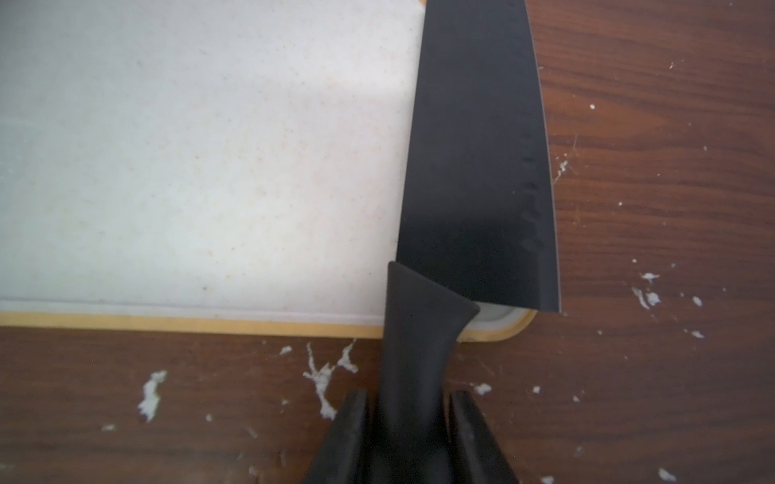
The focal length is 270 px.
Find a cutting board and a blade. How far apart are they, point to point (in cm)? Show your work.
Cutting board: at (206, 128), depth: about 12.2 cm
Blade: at (477, 240), depth: about 11.5 cm
Offset in the image plane: about 12.9 cm
Depth offset = 12.2 - 11.5 = 0.7 cm
Straight-line distance = sqrt(offset in the image plane^2 + depth offset^2) = sqrt(12.9^2 + 0.7^2) = 12.9 cm
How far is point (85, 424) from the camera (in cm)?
9.0
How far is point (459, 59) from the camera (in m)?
0.145
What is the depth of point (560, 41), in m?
0.172
